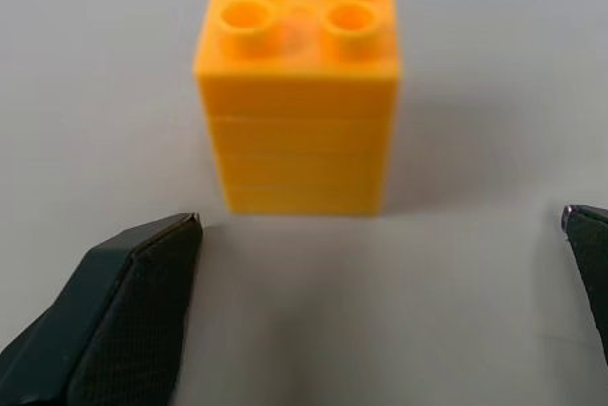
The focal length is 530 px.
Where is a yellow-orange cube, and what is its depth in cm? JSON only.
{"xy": [299, 81], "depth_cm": 7.9}
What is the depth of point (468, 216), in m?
0.110
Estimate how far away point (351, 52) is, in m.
0.079
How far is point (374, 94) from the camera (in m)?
0.081
